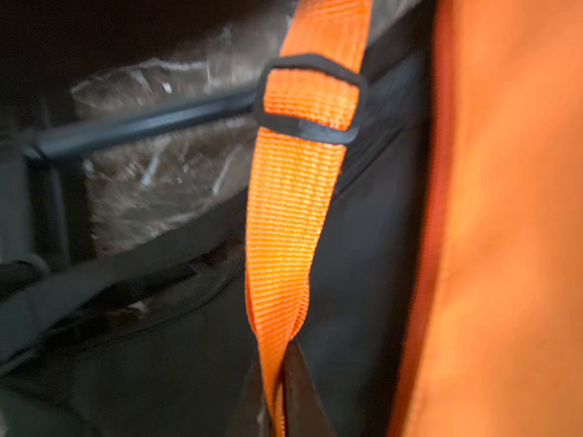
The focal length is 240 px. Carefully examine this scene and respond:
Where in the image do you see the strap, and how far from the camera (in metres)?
(289,227), 0.073 metres

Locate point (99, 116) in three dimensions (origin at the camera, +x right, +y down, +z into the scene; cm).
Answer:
(-15.2, -7.6, 18.4)

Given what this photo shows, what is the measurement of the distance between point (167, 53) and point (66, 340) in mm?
204

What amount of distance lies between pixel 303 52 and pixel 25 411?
176 mm

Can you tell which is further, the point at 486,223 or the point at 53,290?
the point at 53,290

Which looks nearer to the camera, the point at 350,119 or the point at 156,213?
the point at 350,119

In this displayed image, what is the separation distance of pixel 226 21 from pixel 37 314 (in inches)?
9.12

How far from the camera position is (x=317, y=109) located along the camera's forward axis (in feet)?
0.22

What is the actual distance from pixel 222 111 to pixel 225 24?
0.10 m

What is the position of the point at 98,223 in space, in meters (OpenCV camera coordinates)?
(-0.142, 0.004, 0.171)

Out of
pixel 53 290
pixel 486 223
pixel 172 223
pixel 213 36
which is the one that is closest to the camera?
pixel 486 223

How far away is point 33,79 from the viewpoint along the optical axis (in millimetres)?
155

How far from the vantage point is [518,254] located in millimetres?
87

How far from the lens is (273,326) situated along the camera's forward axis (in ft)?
0.24

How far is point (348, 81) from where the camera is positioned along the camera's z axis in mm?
70

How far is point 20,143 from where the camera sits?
0.451 ft

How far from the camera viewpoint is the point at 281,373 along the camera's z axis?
0.07 m

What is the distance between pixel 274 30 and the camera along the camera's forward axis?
8.24 inches
